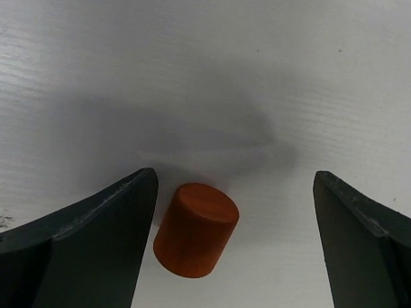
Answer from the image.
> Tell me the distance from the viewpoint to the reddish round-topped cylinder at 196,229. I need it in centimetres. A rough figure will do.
14 cm
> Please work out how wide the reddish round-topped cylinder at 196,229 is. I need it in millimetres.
28 mm
